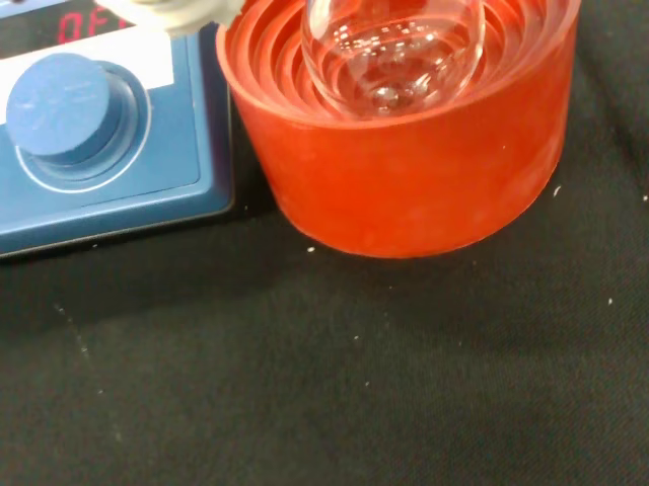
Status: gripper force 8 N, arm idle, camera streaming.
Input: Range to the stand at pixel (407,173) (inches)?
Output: 5.9
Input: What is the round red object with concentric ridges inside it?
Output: It is a stand for holding a round-bottomed glass vessel.
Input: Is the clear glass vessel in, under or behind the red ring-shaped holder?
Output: In
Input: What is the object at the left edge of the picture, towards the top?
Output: It is a blue electronic device with a knob and a digital display.
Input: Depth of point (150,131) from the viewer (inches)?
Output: 7.1
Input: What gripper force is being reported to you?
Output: The reported gripper force is 8 N.
